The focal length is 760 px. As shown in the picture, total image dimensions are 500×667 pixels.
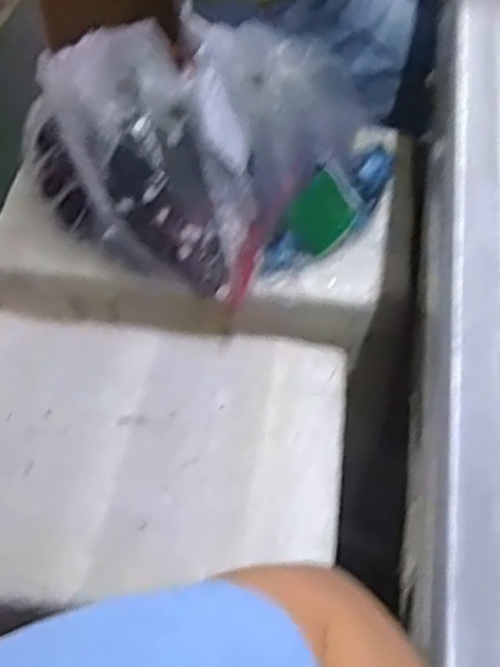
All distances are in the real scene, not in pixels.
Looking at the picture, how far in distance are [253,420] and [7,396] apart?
9.13 inches

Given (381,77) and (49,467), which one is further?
(381,77)

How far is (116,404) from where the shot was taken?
0.720 metres

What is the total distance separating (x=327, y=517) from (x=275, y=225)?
314 mm

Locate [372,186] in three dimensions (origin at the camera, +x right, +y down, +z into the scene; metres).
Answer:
(0.137, -0.162, 0.845)

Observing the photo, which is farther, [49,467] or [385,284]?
[385,284]

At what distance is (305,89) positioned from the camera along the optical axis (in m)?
0.776

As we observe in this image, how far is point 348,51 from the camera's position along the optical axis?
1019mm

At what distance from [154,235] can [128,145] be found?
0.089m

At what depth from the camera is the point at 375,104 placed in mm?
1041

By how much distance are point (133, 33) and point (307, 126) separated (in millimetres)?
189

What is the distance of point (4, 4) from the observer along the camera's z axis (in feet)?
7.508

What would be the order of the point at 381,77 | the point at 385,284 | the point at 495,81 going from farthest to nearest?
the point at 381,77 > the point at 385,284 > the point at 495,81

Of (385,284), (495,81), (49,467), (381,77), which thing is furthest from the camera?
(381,77)

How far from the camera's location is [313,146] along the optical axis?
0.800m

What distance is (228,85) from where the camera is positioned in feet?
2.549

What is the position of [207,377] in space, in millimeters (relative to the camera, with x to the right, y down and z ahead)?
(-40, 44, 741)

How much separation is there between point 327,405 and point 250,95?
1.023 ft

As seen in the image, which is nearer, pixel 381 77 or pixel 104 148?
pixel 104 148

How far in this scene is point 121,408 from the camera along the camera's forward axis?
0.719 meters

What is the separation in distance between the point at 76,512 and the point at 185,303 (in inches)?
10.07

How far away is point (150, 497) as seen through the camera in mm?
663

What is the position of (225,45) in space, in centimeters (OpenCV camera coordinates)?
(-2.3, -28.6, 77.8)
